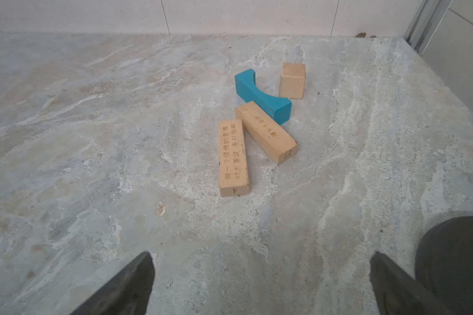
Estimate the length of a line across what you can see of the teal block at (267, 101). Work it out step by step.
True size ≈ 8.2 cm
Edges: (235, 75), (289, 118)
Size in pixels = sqrt((289 - 235)^2 + (118 - 75)^2) = 69 px
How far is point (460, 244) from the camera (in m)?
0.155
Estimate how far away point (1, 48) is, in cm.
36.6
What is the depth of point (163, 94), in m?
0.285
